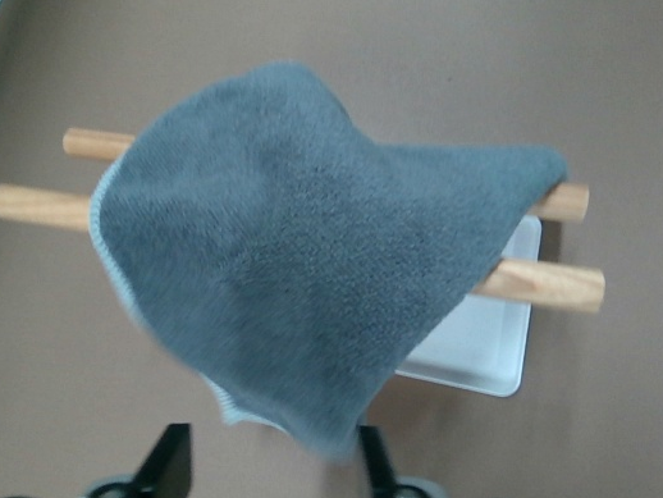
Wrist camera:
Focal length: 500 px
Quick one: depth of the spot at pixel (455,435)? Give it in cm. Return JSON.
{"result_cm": 27.0}
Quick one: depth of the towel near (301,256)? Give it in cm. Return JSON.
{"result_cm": 16.3}
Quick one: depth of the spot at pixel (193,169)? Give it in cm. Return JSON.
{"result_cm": 18.5}
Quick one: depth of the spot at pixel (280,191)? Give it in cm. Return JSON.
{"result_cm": 17.0}
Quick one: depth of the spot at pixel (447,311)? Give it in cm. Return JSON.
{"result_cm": 15.7}
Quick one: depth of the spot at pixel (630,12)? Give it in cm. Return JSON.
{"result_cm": 31.2}
